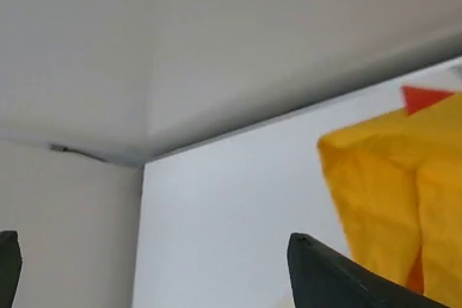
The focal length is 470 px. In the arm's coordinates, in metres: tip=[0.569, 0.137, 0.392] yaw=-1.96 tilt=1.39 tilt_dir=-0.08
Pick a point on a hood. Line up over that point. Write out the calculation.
Hood: at (447, 186)
Going straight down, the gripper lands: right of the picture
Offset right in the picture ≈ -0.086 m
Offset up in the picture ≈ 0.107 m
Picture right, in the arm's axes = (cos(yaw), sin(yaw)) = (cos(-1.96), sin(-1.96)) = (-0.379, -0.925)
Picture up, in the arm's axes = (-sin(yaw), cos(yaw)) = (0.925, -0.379)
Move = offset right × picture right + offset up × picture up = -0.086 × (-0.379, -0.925) + 0.107 × (0.925, -0.379) = (0.132, 0.039) m
Target = tip + move = (0.569, 0.137) + (0.132, 0.039) = (0.701, 0.176) m
Length of the move = √(0.132² + 0.039²) = 0.138 m
Lined up before moving (within 0.02 m)? 0.138 ≥ 0.02, so no
